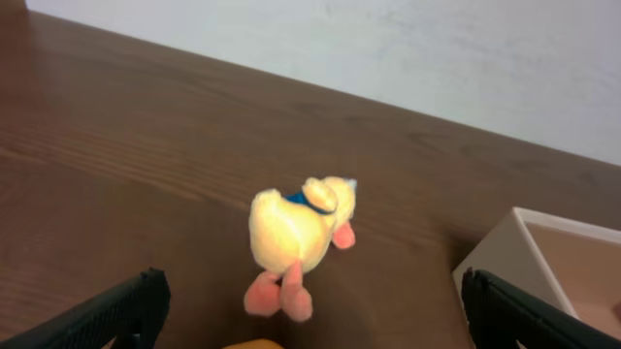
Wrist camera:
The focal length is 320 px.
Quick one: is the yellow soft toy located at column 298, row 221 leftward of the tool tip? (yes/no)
Yes.

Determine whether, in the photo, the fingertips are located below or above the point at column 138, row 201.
Below.

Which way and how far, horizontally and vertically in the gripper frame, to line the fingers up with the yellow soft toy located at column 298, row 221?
1.1 cm to the left, 6.7 cm down.

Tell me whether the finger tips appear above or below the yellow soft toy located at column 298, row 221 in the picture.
Below.

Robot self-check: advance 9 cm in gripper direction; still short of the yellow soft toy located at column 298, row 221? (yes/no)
Yes.

